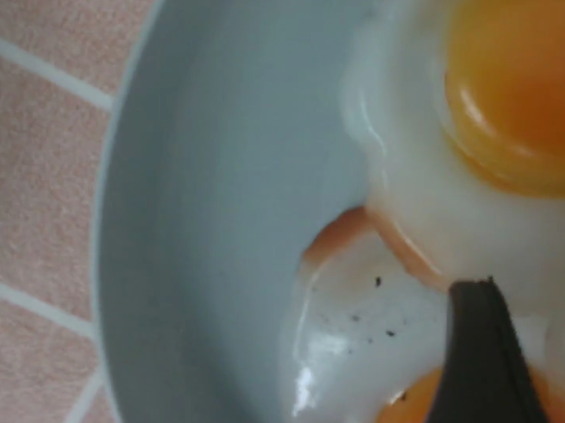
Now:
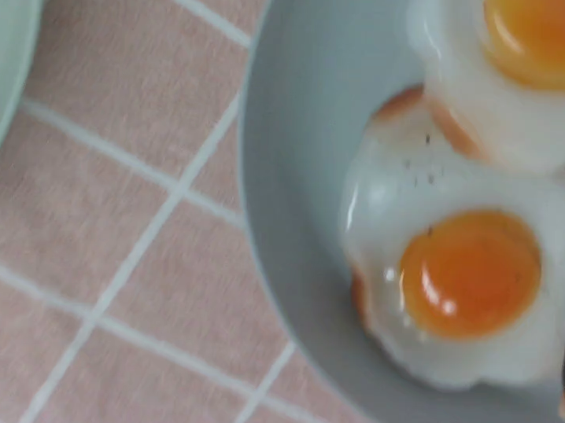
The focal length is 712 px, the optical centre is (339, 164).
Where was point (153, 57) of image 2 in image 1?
[72, 176]
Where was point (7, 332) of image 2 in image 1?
out of view
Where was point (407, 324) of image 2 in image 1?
out of view
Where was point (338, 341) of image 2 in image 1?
out of view
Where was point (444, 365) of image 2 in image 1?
out of view
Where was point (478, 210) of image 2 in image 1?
hidden
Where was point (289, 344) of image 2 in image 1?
out of view
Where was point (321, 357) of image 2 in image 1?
out of view
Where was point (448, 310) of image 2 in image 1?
out of view
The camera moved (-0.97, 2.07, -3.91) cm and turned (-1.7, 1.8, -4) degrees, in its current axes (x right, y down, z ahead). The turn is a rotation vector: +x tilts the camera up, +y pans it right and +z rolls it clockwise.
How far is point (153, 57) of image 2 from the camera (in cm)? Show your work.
In image 1: (72, 176)
Lens distortion: small
Without the rotation = (72, 176) rotated by (1.7, -1.8, 4) degrees = (47, 135)
Shift in x = 47 - 153 = -106 px
Pixels from centre = 47 - 339 = -292 px
Depth = (focal length · move right - pixels from centre · move ahead) / shift = (712 · (-0.97) - (-292) · (-3.91)) / (-106) = (-690.64 - 1141.72) / (-106) = -1832.36 / (-106) = 17.3 cm
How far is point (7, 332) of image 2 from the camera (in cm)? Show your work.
In image 1: out of view, so can't triangulate
Depth by eye ≈ 18.2 cm
